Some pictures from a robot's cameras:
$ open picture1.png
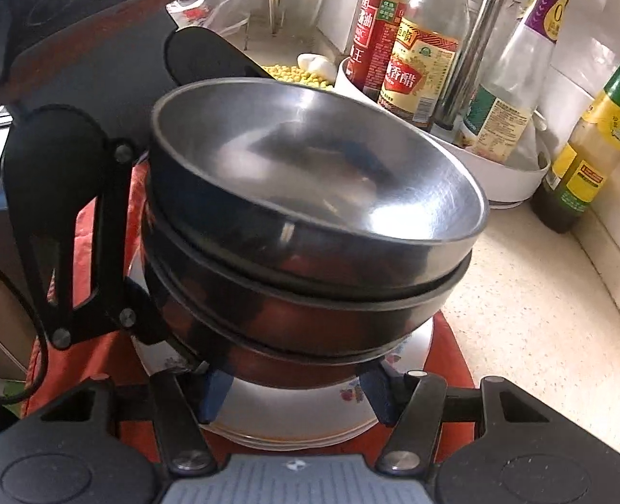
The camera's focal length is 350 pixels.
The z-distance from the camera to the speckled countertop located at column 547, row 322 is 28.5 cm.
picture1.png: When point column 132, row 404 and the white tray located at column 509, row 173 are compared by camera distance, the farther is the white tray located at column 509, row 173.
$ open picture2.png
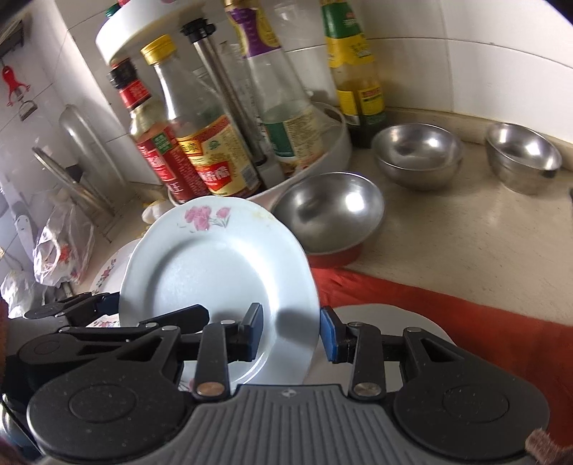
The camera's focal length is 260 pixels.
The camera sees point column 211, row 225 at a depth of 17.4 cm.
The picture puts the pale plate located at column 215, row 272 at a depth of 17.0 cm.
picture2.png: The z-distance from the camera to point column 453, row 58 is 25.5 cm.
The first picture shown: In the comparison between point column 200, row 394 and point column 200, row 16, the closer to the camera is point column 200, row 394.
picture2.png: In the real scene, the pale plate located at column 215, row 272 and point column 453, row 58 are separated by 41.6 cm, point to point.
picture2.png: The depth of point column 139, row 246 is 18.3 cm.
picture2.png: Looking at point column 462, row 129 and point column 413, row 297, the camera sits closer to point column 413, row 297.
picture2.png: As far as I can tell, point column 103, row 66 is 28.5 cm from the camera.
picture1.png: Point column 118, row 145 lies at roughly 11.1 cm from the camera.
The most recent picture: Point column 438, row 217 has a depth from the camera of 26.7 cm.
